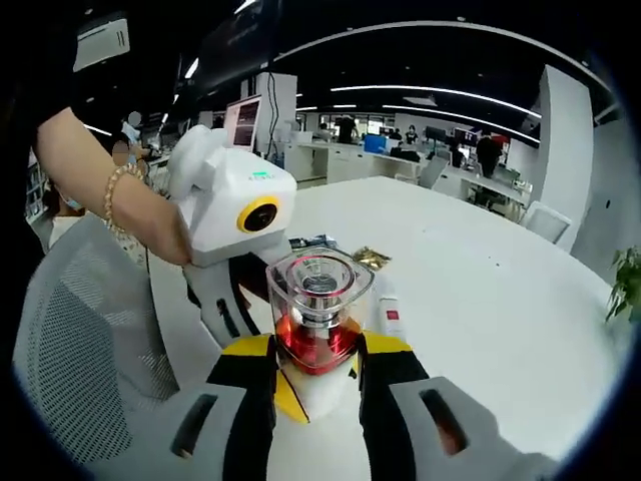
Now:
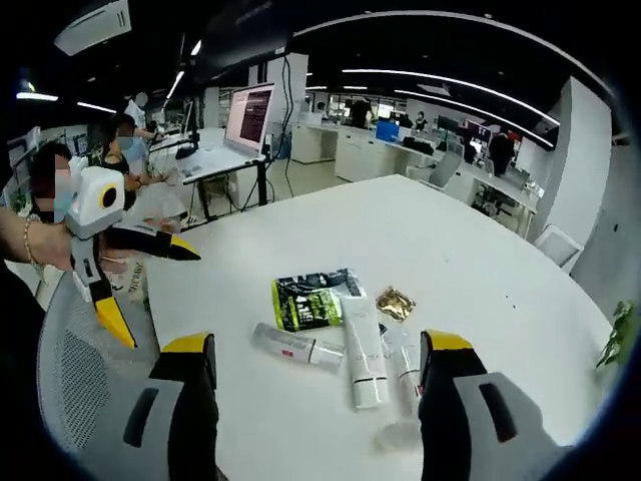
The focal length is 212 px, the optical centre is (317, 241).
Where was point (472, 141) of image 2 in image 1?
[460, 148]
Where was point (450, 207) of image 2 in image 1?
[431, 197]
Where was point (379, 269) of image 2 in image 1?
[355, 236]
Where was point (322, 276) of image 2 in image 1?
[302, 240]
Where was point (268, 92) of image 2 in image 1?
[256, 103]
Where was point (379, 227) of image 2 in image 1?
[358, 210]
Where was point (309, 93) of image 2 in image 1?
[301, 115]
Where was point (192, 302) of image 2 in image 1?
hidden
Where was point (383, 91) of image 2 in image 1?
[371, 108]
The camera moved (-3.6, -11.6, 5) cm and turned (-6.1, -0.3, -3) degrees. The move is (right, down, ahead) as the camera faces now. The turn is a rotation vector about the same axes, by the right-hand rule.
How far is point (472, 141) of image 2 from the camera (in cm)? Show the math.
Match in image 1: (460, 148)
Lens distortion: too large to triangulate
Depth by eye ≈ 339.3 cm
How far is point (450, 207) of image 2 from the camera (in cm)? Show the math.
Match in image 1: (431, 197)
Lens distortion: too large to triangulate
Depth by eye ≈ 76.6 cm
